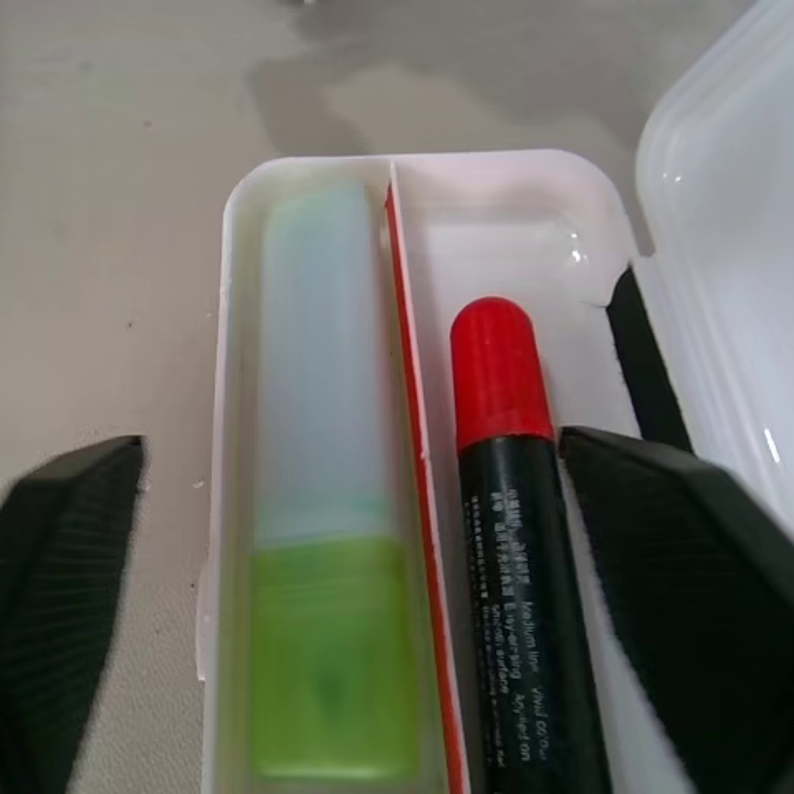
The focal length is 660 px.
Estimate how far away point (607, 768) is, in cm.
9.4
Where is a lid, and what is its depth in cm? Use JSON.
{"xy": [746, 368], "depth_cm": 10.9}
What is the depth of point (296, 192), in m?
0.141
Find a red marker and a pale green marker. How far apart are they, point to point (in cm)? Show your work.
Red marker: pixel (545, 748), depth: about 9.3 cm
Pale green marker: pixel (334, 677), depth: about 9.8 cm
Offset in the image plane: about 3.1 cm
Depth offset = 9.8 - 9.3 = 0.5 cm
Straight-line distance = sqrt(offset in the image plane^2 + depth offset^2) = sqrt(3.1^2 + 0.5^2) = 3.1 cm
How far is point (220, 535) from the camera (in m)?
0.113
